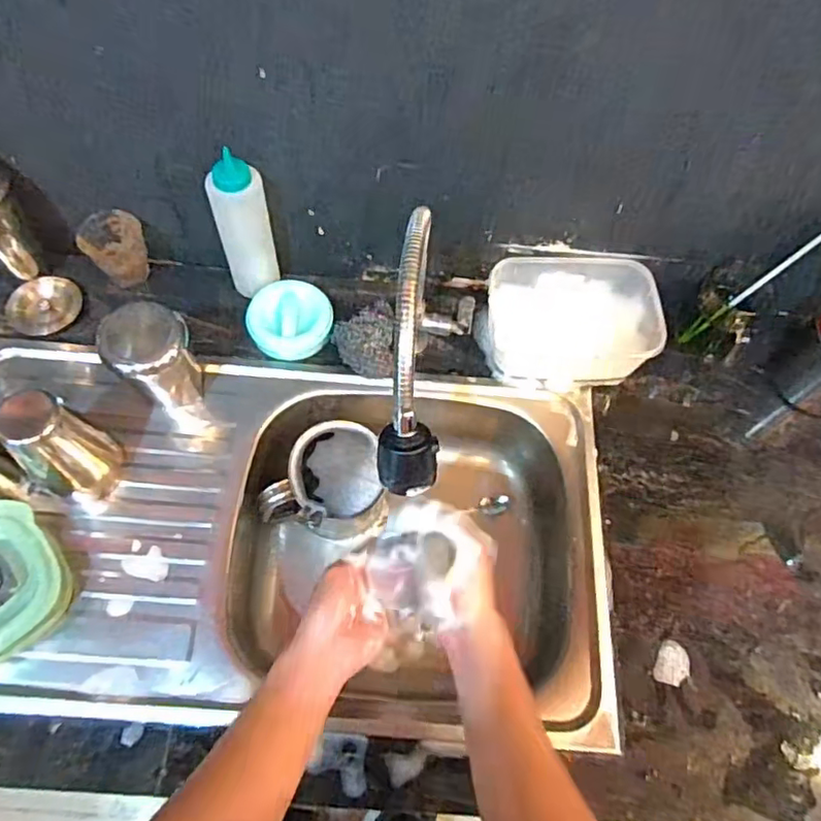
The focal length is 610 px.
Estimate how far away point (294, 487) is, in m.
0.679
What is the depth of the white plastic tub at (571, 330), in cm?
75.5
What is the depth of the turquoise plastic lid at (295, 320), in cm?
76.0
